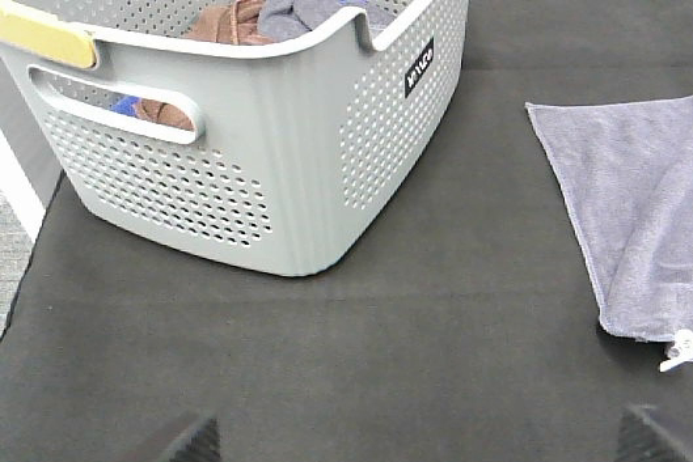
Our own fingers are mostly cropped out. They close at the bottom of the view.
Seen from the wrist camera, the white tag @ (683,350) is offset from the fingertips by 6.8 inches right.
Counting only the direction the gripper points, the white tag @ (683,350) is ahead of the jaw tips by 10.4 inches.
